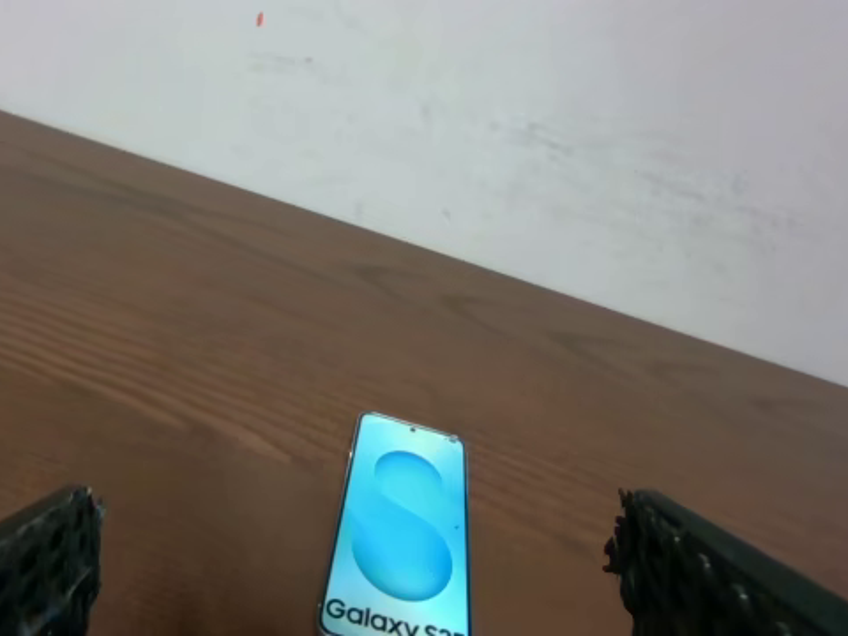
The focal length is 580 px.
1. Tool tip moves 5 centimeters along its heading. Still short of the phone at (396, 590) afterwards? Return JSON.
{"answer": true}
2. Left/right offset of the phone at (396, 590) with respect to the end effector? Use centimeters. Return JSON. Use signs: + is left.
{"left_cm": -1.9}
